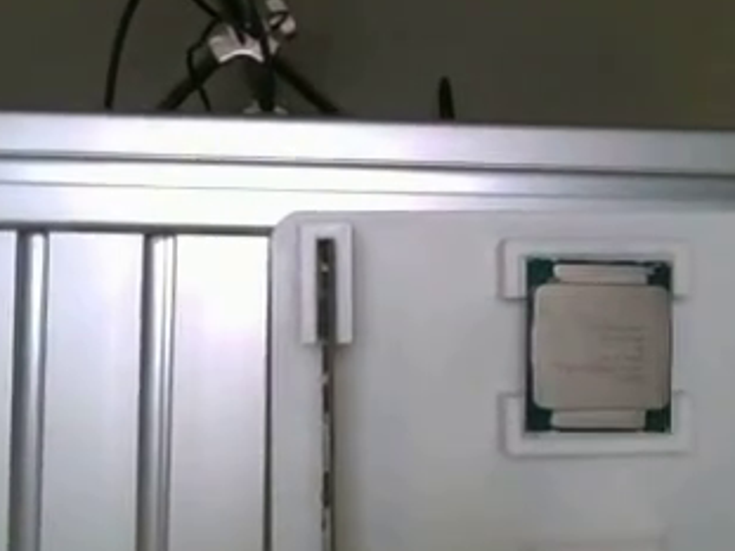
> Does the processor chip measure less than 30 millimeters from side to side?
no
